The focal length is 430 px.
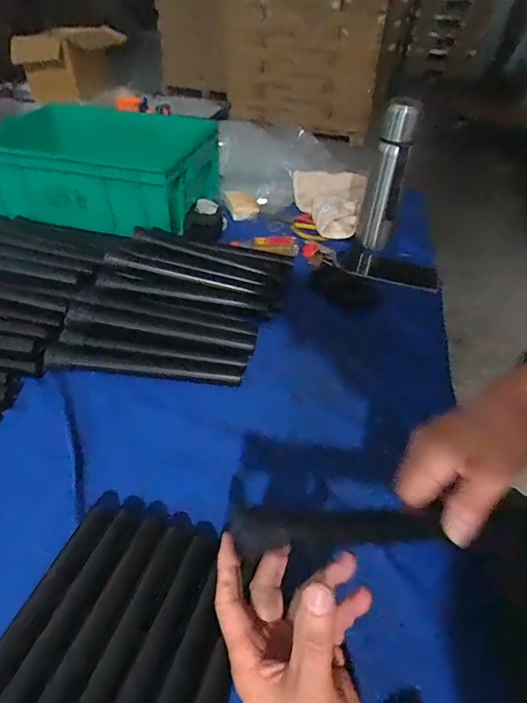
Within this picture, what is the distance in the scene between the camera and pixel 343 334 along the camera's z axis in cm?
64.4

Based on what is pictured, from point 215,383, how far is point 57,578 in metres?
0.26

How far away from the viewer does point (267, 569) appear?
0.32 metres

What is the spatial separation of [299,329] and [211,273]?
15.9cm

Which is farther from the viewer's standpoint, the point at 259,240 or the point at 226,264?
the point at 259,240

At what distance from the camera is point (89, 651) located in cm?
34.4

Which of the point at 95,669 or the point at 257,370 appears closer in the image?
the point at 95,669

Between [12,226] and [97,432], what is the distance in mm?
431

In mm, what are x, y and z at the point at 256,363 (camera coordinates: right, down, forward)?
(-9, 16, 558)

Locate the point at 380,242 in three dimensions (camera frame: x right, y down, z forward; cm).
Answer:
(22.6, -21.0, 82.4)

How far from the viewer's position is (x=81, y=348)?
56.2 cm

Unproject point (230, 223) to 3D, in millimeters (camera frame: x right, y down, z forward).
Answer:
(-69, -268, 887)

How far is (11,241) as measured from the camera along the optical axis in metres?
0.66

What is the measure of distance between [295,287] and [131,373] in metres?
0.29

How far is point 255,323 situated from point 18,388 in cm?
30.8

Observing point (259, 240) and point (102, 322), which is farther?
point (259, 240)

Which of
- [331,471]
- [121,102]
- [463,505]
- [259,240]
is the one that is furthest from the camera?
[121,102]

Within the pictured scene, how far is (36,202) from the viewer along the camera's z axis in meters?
0.81

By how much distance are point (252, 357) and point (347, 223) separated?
44.7 cm

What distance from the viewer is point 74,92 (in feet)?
5.14

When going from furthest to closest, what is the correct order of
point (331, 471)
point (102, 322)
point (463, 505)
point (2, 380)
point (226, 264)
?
point (226, 264), point (102, 322), point (2, 380), point (331, 471), point (463, 505)

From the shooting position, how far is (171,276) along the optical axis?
0.63 meters

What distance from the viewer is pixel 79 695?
32.1 centimetres
